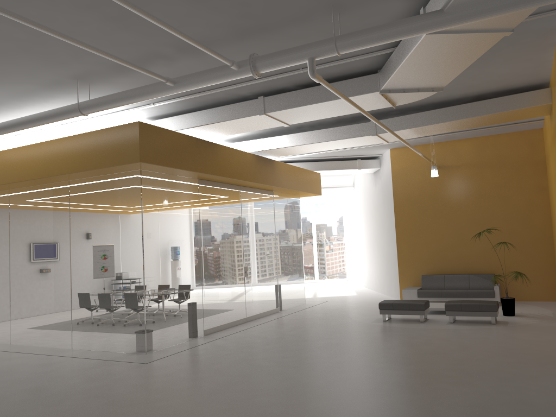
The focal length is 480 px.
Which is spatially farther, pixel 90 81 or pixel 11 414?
pixel 90 81

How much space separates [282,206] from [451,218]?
4765 mm

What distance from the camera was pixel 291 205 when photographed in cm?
1421

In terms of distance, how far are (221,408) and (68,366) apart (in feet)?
12.1

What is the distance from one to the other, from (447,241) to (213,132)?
762 centimetres

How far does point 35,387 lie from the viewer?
6.65 m

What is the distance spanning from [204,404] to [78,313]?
15.6ft

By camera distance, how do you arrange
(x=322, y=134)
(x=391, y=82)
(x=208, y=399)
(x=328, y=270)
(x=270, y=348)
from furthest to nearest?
1. (x=328, y=270)
2. (x=322, y=134)
3. (x=270, y=348)
4. (x=391, y=82)
5. (x=208, y=399)

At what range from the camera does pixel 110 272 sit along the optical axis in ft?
29.3

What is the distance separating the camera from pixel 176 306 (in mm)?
9283

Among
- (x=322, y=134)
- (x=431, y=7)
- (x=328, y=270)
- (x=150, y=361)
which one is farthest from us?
(x=328, y=270)

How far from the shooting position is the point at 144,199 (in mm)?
8740

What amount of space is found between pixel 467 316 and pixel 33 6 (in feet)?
29.9

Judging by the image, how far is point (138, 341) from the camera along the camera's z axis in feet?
28.0

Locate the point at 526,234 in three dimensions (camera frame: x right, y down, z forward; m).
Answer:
(6.54, 0.69, 12.67)

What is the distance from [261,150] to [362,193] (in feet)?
25.7

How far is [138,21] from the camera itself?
18.6ft

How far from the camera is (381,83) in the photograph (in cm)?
741

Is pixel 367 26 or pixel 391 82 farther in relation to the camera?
pixel 391 82

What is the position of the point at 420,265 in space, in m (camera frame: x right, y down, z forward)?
(4.11, 1.63, 13.87)

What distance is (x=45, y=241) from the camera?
9785mm

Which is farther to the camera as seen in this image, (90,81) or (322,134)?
(322,134)

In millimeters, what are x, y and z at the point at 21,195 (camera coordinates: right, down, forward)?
(-5419, -270, 10193)
